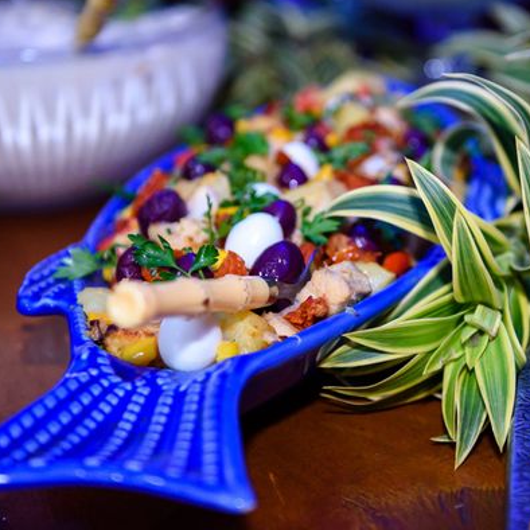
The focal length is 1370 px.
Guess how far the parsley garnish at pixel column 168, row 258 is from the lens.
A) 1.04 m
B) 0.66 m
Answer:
B
